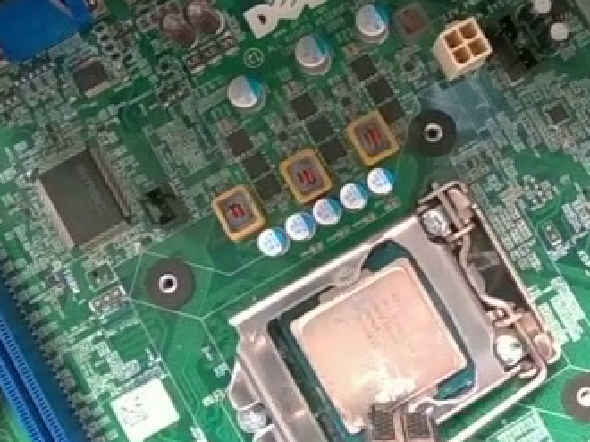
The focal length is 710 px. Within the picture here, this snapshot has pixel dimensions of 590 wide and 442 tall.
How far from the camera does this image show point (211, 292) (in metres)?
0.178

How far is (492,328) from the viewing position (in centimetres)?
16.9

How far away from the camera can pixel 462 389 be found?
0.169 m

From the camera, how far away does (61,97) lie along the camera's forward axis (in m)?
0.181

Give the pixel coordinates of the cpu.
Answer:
(378, 339)

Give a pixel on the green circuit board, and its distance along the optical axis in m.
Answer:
(113, 267), 0.179 m

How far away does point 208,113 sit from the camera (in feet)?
0.585

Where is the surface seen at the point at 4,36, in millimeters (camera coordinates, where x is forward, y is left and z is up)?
(169, 68, 43)

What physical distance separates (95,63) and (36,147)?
0.083 feet

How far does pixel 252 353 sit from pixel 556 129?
9.3 cm

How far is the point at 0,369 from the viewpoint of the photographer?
17.1cm

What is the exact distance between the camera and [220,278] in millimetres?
178

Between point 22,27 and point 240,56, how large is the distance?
5.1cm

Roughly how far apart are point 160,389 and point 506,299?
0.286 ft

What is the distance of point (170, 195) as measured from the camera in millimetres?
175

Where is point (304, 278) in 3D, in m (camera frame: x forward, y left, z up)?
(0.170, -0.003, -0.013)
